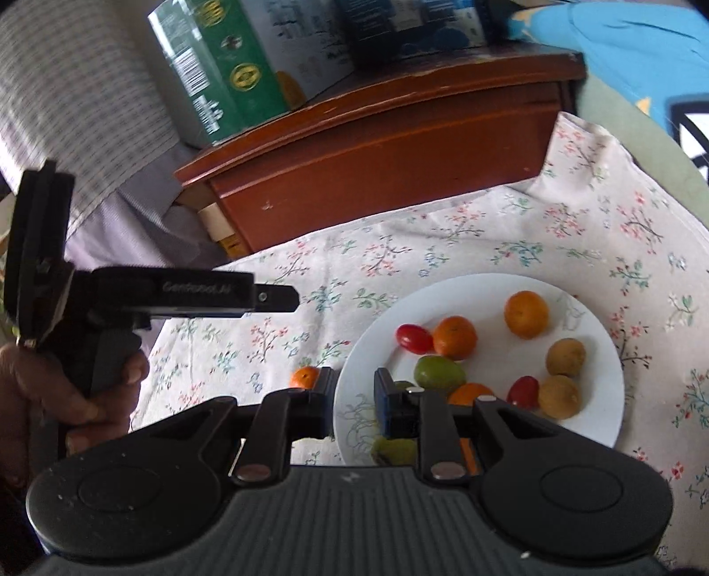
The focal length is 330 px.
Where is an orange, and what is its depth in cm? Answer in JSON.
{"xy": [525, 309], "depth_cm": 20.7}
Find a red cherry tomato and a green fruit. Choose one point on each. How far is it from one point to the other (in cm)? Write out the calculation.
Red cherry tomato: at (412, 336), depth: about 24.3 cm
Green fruit: at (434, 372), depth: about 20.7 cm
Gap across the image: about 2.1 cm
Depth gap = 24.3 - 20.7 = 3.6 cm
Straight-line distance = sqrt(gap across the image^2 + depth gap^2) = sqrt(2.1^2 + 3.6^2) = 4.2 cm
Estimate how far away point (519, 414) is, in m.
0.075
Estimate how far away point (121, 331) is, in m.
0.153
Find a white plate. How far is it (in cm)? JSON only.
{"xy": [503, 356], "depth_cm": 21.9}
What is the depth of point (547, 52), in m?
0.215
